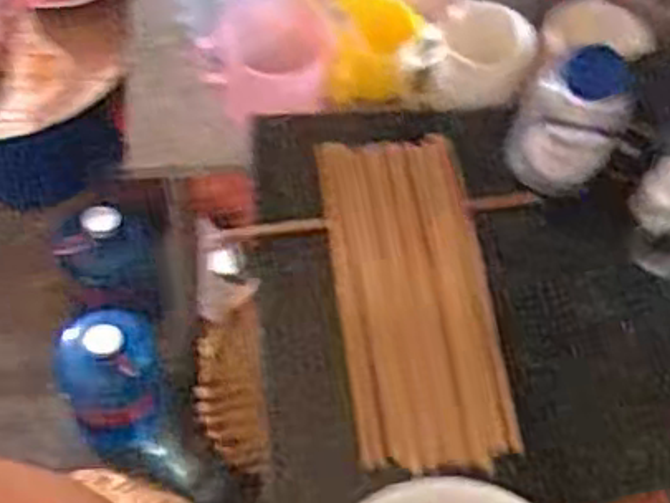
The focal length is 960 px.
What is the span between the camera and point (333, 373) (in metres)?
1.289

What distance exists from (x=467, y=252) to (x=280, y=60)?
21.9cm

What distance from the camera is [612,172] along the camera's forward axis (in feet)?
2.447

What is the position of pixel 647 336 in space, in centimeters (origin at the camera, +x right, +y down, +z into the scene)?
(23.4, 6.3, 75.5)

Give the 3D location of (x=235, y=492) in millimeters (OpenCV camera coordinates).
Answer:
(-141, 339, 1373)

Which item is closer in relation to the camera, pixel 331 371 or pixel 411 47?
pixel 411 47

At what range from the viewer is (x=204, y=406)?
4.238 ft

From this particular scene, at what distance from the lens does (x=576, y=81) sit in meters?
0.719

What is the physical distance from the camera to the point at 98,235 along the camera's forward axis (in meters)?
1.338

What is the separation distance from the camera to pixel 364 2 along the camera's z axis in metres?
0.849

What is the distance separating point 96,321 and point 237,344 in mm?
203

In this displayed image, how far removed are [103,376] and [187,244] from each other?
0.704ft

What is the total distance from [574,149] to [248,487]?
2.671 ft

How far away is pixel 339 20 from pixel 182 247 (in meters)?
0.571

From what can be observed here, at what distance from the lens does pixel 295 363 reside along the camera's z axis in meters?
1.288

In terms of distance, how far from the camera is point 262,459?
134.5 cm

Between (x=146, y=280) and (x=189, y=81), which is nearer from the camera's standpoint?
(x=189, y=81)

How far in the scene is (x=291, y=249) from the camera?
120.3cm

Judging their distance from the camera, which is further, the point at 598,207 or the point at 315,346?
the point at 315,346

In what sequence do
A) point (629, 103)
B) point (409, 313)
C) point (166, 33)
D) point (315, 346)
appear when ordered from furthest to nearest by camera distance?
1. point (315, 346)
2. point (166, 33)
3. point (409, 313)
4. point (629, 103)

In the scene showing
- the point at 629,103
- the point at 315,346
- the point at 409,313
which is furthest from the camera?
the point at 315,346

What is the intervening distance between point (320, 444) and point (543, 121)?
73.1 cm

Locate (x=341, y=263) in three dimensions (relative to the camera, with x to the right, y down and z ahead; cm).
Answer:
(0.5, 1.0, 79.6)
